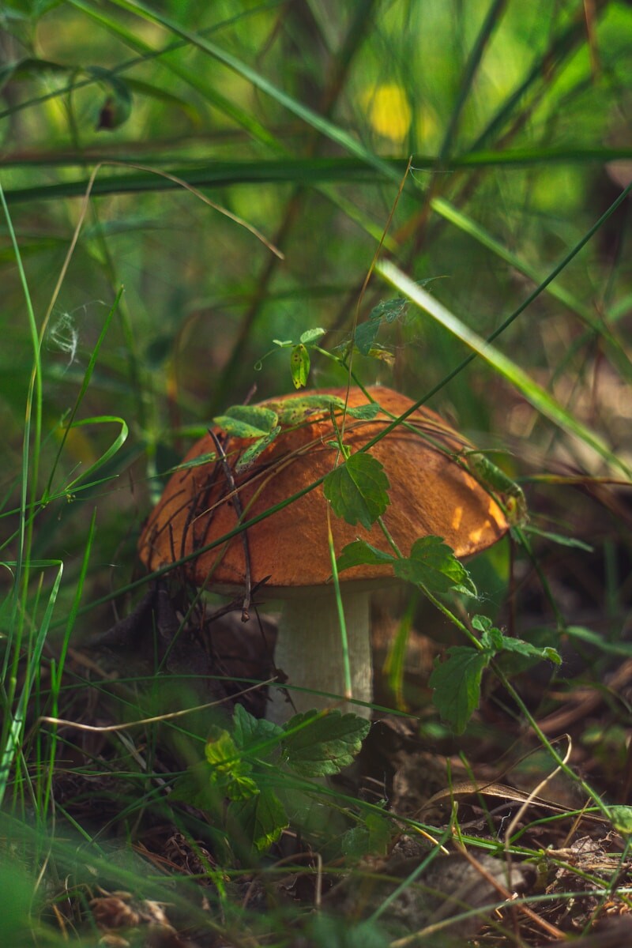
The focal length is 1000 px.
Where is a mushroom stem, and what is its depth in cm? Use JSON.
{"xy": [322, 653], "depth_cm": 31.3}
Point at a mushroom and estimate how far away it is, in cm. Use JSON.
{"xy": [306, 531], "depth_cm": 27.0}
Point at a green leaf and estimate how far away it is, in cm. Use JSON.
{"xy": [322, 741], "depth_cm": 24.8}
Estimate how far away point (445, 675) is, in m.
0.245
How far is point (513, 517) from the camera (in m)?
0.300
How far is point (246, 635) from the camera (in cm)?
37.4
